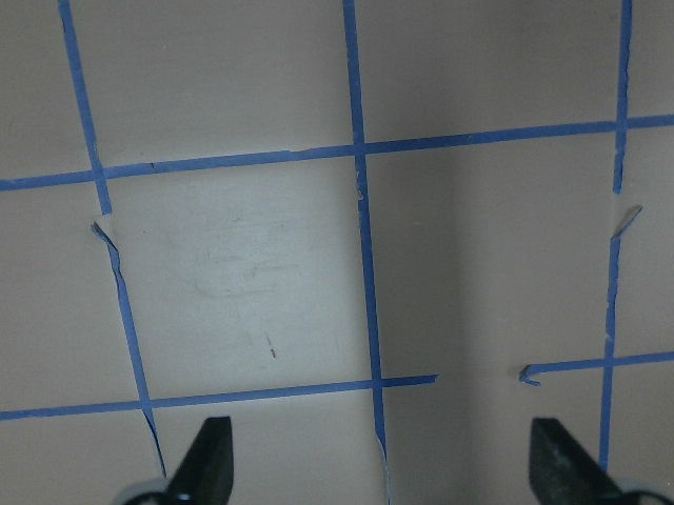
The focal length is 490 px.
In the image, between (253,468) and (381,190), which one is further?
(253,468)

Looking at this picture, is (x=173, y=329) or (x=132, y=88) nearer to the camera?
(x=132, y=88)

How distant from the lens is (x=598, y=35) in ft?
1.402

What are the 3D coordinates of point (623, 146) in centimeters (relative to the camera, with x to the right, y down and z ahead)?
(26.4, -10.0, 45.2)

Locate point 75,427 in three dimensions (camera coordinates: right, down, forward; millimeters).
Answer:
(-279, 183, 513)

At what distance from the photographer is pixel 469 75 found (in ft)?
1.424

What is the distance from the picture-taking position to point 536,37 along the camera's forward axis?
0.427 meters

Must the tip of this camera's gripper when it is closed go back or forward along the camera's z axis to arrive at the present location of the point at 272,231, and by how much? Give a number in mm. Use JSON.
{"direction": "forward", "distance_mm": 306}

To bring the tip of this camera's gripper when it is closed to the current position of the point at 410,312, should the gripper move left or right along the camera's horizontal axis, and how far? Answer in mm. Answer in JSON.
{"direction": "right", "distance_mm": 58}

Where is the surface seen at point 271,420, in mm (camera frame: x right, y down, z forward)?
(-72, 175, 516)

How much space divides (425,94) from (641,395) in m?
0.389

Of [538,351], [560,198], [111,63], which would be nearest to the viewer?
[111,63]

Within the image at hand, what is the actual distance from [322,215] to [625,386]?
1.203 ft

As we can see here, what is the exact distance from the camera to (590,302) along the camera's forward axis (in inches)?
19.27

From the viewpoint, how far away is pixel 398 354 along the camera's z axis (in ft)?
1.639

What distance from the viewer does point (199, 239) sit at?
467mm

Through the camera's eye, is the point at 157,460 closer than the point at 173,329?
No

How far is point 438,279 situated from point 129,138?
0.318 meters

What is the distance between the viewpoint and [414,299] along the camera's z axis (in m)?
0.485

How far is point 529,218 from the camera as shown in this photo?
1.533 feet

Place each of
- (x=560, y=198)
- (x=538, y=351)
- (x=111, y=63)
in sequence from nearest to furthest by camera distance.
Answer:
(x=111, y=63)
(x=560, y=198)
(x=538, y=351)

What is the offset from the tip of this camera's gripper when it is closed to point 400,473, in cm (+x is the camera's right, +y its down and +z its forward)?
(5.4, 18.3, 37.5)

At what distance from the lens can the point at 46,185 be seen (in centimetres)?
45.1

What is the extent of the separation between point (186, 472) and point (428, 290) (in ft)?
1.278

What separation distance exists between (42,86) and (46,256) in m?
0.156

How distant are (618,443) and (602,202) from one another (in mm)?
270

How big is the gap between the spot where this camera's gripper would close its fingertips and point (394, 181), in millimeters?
324
